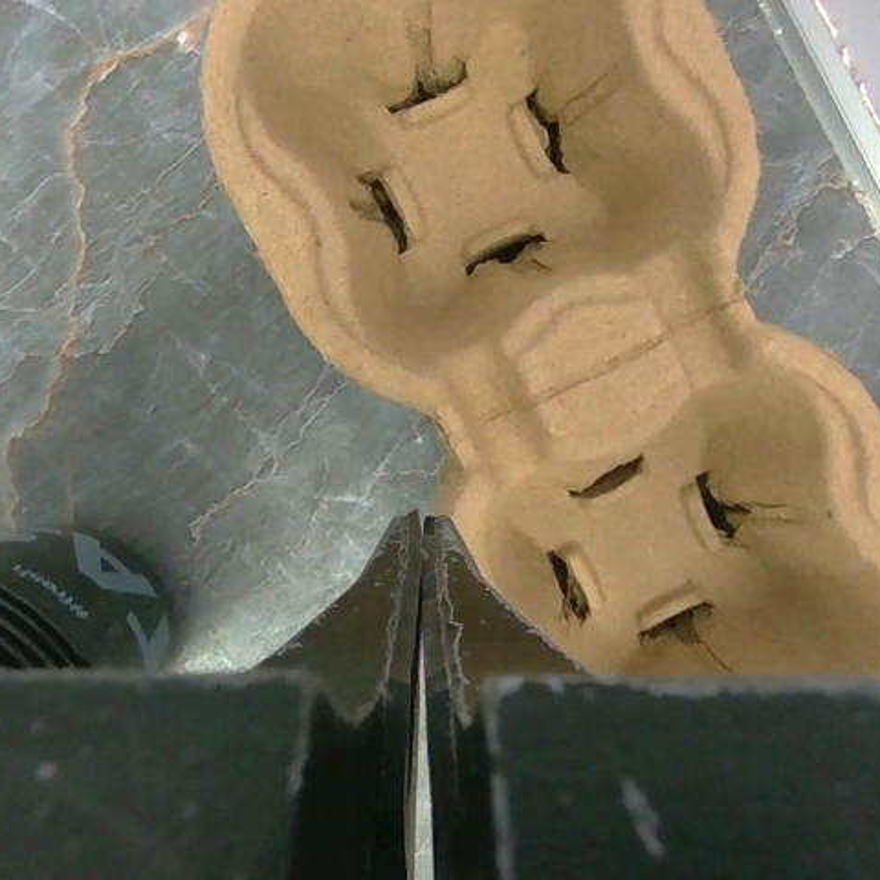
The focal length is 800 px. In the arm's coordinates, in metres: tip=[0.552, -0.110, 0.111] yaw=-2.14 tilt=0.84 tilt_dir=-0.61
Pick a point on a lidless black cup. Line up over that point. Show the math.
Lidless black cup: at (32, 600)
Where the gripper would land: (409, 480)
Error right in the image ≈ -0.076 m
Error up in the image ≈ -0.014 m
Image right, in the arm's axes = (cos(yaw), sin(yaw)) = (cos(-2.14), sin(-2.14)) = (-0.539, -0.842)
Image up, in the arm's axes = (-sin(yaw), cos(yaw)) = (0.842, -0.539)
Move = error right × image right + error up × image up = -0.076 × (-0.539, -0.842) + (-0.014) × (0.842, -0.539) = (0.029, 0.072) m
Goal = tip + move = (0.552, -0.110) + (0.029, 0.072) = (0.581, -0.038) m
Length of the move = √(0.029² + 0.072²) = 0.078 m
Lined up already (within 0.02 m)? 0.078 ≥ 0.02, so no
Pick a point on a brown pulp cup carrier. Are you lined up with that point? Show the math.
Brown pulp cup carrier: at (484, 156)
Where the gripper would land: (409, 480)
Error right in the image ≈ 0.018 m
Error up in the image ≈ 0.087 m
Image right, in the arm's axes = (cos(yaw), sin(yaw)) = (cos(-2.14), sin(-2.14)) = (-0.539, -0.842)
Image up, in the arm's axes = (-sin(yaw), cos(yaw)) = (0.842, -0.539)
Move = error right × image right + error up × image up = 0.018 × (-0.539, -0.842) + 0.087 × (0.842, -0.539) = (0.064, -0.062) m
Goal = tip + move = (0.552, -0.110) + (0.064, -0.062) = (0.616, -0.172) m
Length of the move = √(0.064² + (-0.062)²) = 0.089 m
Lined up (within 0.02 m)? 0.089 ≥ 0.02, so no
